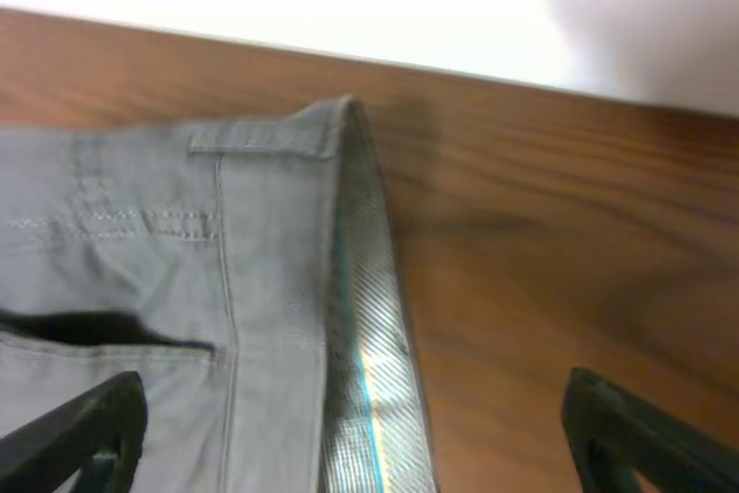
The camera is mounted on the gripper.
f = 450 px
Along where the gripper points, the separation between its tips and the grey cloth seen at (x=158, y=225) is 7.3 centimetres.
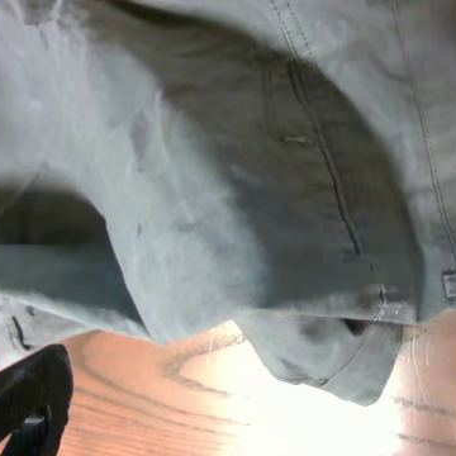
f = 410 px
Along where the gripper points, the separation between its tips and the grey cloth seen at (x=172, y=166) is 9.7 centimetres.
